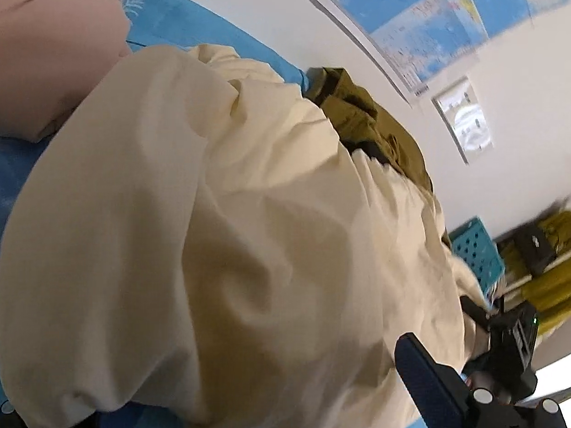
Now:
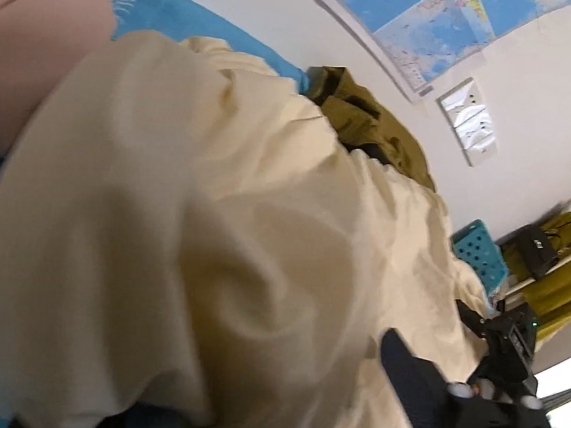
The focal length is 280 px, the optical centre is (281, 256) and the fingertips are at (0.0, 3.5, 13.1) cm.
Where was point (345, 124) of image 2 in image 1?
[343, 122]
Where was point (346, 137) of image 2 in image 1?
[345, 134]
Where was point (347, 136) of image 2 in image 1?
[346, 134]
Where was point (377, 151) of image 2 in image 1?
[374, 149]
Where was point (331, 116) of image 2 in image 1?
[331, 115]
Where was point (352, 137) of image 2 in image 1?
[350, 135]
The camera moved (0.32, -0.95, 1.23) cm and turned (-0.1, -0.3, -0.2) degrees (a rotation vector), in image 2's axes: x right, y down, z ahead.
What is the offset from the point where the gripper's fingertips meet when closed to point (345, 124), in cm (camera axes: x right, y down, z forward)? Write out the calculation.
Match in image 1: (343, 122)
Lens distortion: too large to triangulate
Depth ≈ 30.3 cm
Right of the camera ≈ 7.7 cm
Down from the camera ≈ -15.8 cm
Offset = (right, down, depth) - fingertips = (7.7, -15.8, 30.3) - (0.0, 3.5, 13.1) = (7.7, -19.3, 17.2) cm
Between the fingers? no
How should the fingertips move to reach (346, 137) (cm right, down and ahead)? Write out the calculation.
Match in image 1: (345, 134)
Lens distortion: too large to triangulate
Depth ≈ 31.0 cm
Right of the camera ≈ 7.9 cm
Down from the camera ≈ -14.4 cm
Offset = (right, down, depth) - fingertips = (7.9, -14.4, 31.0) - (0.0, 3.5, 13.1) = (7.9, -17.9, 17.9) cm
Between the fingers? no
